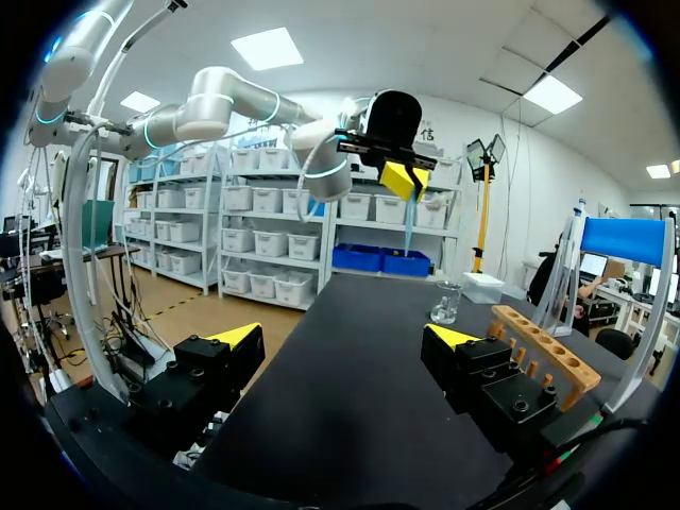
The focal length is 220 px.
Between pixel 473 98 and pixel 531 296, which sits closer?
pixel 531 296

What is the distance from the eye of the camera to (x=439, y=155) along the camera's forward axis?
2.22 m

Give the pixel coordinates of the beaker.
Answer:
(447, 302)

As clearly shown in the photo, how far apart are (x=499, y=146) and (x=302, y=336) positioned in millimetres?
2051

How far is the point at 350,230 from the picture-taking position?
249.5 centimetres

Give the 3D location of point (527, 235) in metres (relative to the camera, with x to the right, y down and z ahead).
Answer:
(2.327, -0.168, 2.148)

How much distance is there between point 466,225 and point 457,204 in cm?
32.1

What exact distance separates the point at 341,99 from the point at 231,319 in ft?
8.84

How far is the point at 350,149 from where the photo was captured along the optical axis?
25.6cm

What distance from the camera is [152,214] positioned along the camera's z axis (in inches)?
86.92

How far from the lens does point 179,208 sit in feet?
6.95

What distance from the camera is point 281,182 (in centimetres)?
241.8

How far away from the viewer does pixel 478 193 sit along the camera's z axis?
2.06 metres

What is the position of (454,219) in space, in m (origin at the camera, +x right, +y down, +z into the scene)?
(1.165, -0.310, 2.170)

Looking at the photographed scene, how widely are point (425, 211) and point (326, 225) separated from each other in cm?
86.2

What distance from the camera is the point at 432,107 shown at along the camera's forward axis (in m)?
2.16

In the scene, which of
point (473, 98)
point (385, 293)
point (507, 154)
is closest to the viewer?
point (385, 293)

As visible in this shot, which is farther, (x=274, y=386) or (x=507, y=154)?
(x=507, y=154)
